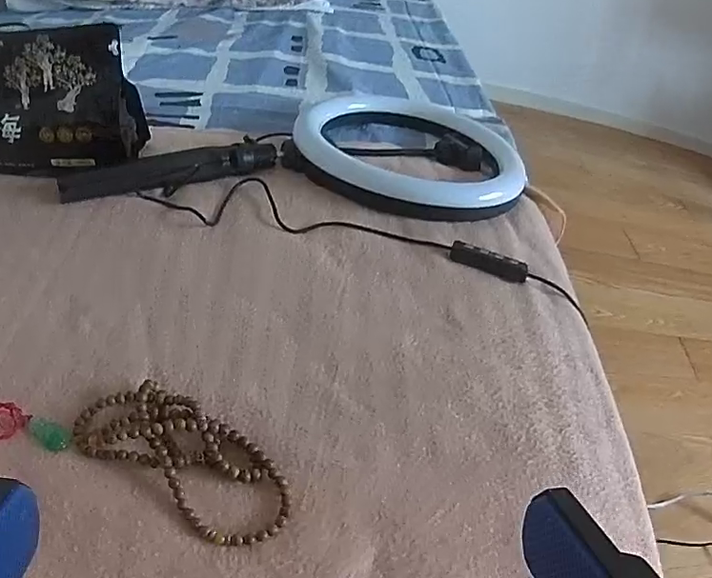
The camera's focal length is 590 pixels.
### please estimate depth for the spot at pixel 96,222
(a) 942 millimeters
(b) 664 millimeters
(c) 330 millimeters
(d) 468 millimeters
(d)

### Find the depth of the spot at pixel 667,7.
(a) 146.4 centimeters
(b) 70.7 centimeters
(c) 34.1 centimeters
(a)

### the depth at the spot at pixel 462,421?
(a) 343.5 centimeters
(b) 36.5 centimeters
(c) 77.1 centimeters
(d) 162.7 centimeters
(b)

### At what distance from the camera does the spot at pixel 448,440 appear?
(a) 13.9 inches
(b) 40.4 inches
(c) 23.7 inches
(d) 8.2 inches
(a)

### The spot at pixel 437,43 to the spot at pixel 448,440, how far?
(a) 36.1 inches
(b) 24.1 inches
(a)

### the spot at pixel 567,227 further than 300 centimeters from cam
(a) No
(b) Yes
(a)

